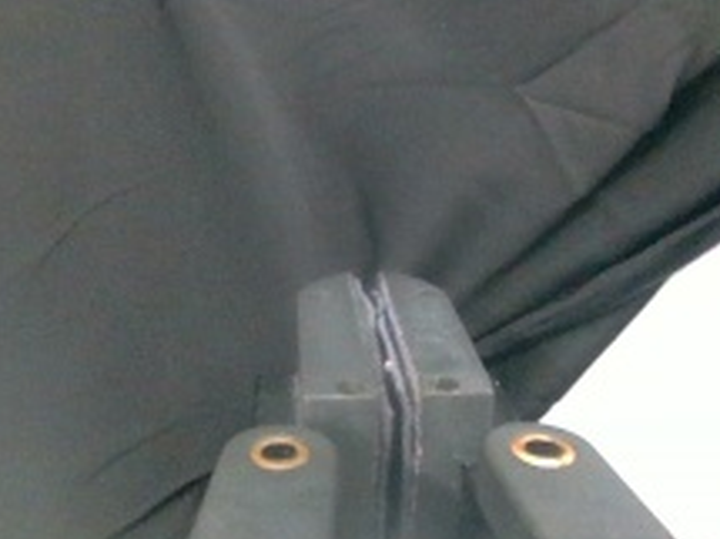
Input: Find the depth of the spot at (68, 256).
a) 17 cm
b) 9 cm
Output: a) 17 cm
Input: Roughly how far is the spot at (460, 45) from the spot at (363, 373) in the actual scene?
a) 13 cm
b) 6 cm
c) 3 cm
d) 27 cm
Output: a) 13 cm
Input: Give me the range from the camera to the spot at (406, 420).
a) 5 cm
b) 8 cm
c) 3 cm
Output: b) 8 cm
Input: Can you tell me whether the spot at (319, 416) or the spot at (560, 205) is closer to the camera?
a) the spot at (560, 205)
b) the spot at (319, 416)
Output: b) the spot at (319, 416)
